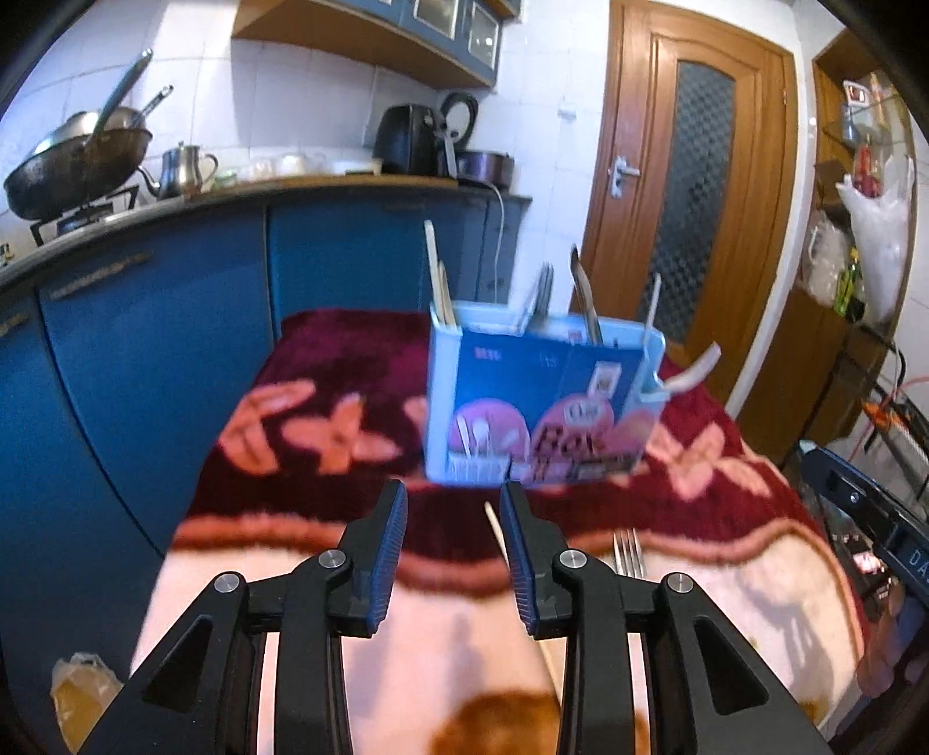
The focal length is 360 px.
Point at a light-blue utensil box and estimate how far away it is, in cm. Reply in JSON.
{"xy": [546, 405], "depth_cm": 22.5}
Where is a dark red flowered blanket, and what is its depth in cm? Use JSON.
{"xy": [330, 420], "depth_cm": 30.1}
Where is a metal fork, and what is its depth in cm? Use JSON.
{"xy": [630, 562], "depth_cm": 20.2}
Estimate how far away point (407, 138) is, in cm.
93.1
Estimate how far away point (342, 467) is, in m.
0.28
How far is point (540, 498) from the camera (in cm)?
25.2
